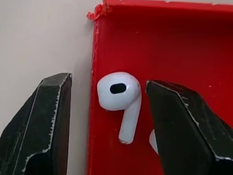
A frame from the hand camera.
[request] nearer the camera? the point at [219, 151] or the point at [33, 34]
[reply] The point at [219, 151].
[request] How far is the point at [176, 68] from me, looking through this camera?
[reply] Around 114 millimetres.
[request] Which of these is closer to the viewer: the point at [145, 69] or the point at [52, 154]?
[reply] The point at [52, 154].
[request] What's the range from the camera to the point at [87, 126]?
[reply] Around 111 millimetres.
[request] Checking: how far is the point at [47, 114] from my camera right now?
[reply] Around 69 millimetres.
[request] How far is it from the point at [145, 69] over to the point at [87, 126]?
[reply] Around 33 millimetres.
[request] Measure the straight-line distance from the point at [219, 151] to the point at [33, 34].
[reply] Around 77 millimetres.
[request] I'd like to know the distance between the point at [176, 68] and the point at [47, 114].
[reply] Around 64 millimetres.
